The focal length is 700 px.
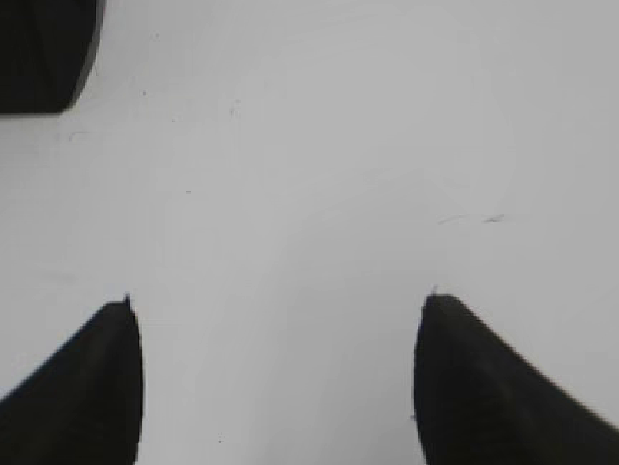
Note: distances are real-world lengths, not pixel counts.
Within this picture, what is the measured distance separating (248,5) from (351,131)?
0.12 meters

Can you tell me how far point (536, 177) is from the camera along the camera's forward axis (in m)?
0.41

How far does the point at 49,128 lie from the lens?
0.40 metres

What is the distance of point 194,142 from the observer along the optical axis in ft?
1.33

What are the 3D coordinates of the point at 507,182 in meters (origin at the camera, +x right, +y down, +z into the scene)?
(0.113, -0.028, 0.406)

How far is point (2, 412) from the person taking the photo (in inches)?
3.29

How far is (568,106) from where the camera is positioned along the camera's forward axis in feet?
1.43

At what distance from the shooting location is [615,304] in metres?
0.37

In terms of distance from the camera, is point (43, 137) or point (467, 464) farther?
point (43, 137)

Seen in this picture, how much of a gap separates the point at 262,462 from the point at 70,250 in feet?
0.48

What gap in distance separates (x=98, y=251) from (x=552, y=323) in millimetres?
238

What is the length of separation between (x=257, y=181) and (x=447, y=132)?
11.9 cm

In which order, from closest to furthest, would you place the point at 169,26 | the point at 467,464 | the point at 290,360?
1. the point at 467,464
2. the point at 290,360
3. the point at 169,26

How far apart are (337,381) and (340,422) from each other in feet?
0.07

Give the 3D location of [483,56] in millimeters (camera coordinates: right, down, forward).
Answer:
(111, -113, 452)

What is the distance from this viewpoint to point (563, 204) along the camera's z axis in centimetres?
40.2

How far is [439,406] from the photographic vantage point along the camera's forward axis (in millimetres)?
108

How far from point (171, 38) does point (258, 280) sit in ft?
0.58

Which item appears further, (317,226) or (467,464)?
(317,226)

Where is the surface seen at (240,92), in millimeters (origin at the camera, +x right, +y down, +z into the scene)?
(-42, -85, 425)

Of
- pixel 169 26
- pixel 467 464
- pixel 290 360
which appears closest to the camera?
pixel 467 464

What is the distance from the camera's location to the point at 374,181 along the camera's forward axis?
0.40 meters
